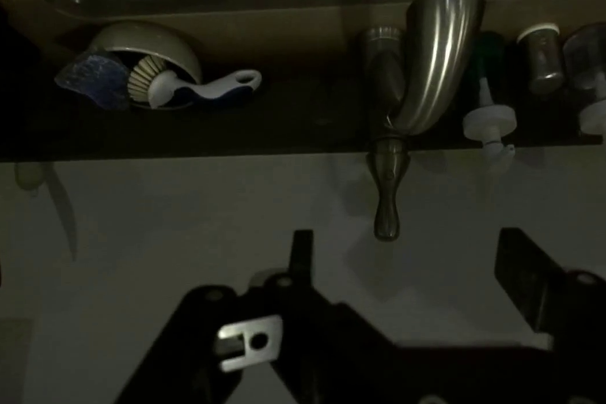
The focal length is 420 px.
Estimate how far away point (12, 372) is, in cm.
52.0
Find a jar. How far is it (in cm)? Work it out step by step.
Position in the image: (543, 60)
Endpoints: (535, 24), (552, 91)
Size in the image = √((552 − 535)² + (91 − 24)²) = 69 px
Physical size ≈ 8.4 cm
Distance from the camera = focal length × physical size / size in the image = 420 × 8.4 / 69 = 51.1 cm
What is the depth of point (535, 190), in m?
0.560
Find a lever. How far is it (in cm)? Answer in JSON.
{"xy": [387, 198], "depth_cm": 44.8}
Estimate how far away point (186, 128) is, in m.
0.595
